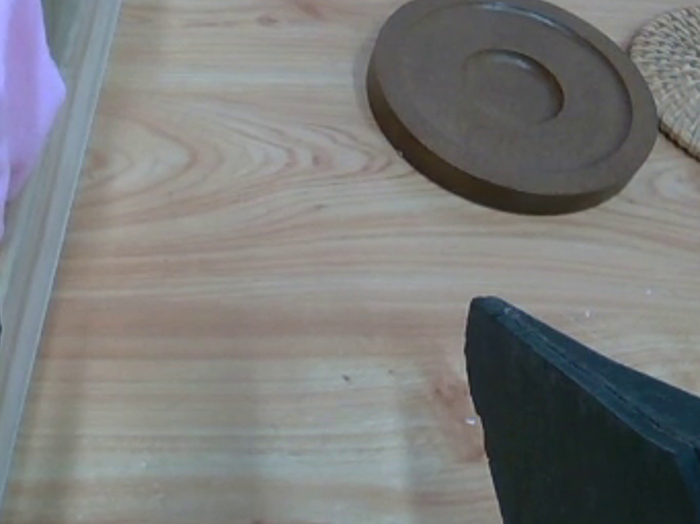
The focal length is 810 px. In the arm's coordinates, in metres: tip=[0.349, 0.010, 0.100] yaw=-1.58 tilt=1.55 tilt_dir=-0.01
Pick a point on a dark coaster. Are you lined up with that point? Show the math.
Dark coaster: pixel (497, 91)
Going straight down, the gripper lands at: (207, 478)
Error right in the image ≈ 0.105 m
Error up in the image ≈ 0.149 m
Image right, in the arm's axes = (cos(yaw), sin(yaw)) = (cos(-1.58), sin(-1.58)) = (-0.009, -1.000)
Image up, in the arm's axes = (-sin(yaw), cos(yaw)) = (1.000, -0.009)
Move = error right · image right + error up · image up = 0.105 · (-0.009, -1.000) + 0.149 · (1.000, -0.009) = (0.148, -0.106) m
Target = tip + move = (0.349, 0.010) + (0.148, -0.106) = (0.497, -0.096) m
Distance to move = √(0.148² + (-0.106)²) = 0.182 m
Lined up (within 0.02 m)? 0.182 ≥ 0.02, so no
